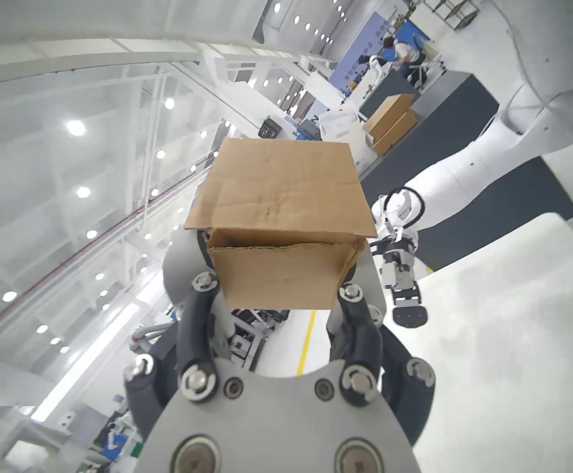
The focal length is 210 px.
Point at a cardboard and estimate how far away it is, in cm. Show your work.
Location: (285, 211)
Edges: (186, 222), (374, 226)
Size in the image = √((374 - 186)² + (226 - 222)²) = 188 px
Actual size ≈ 8.6 cm
Distance from the camera = focal length × actual size / size in the image = 210 × 8.6 / 188 = 9.6 cm
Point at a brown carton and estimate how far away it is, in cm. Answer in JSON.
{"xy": [406, 120], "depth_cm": 95.3}
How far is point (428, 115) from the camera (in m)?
0.874
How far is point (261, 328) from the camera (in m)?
3.408
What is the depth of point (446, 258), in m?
1.197
